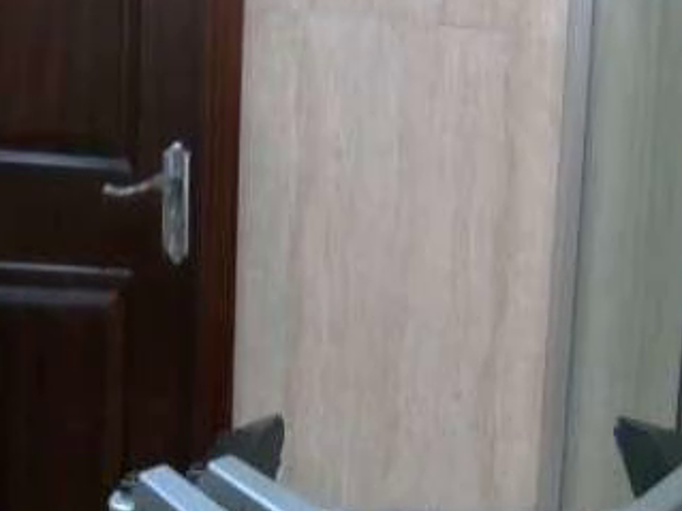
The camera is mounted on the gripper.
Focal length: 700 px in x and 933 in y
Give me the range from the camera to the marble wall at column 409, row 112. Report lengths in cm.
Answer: 110.6 centimeters
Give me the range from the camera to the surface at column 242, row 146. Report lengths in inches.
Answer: 43.8 inches
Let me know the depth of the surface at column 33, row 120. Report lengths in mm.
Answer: 1206 millimeters
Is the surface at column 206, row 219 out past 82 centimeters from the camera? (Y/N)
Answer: Y
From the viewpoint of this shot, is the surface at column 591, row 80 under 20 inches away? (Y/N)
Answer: N
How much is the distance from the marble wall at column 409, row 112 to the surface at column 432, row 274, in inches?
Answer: 8.0 inches
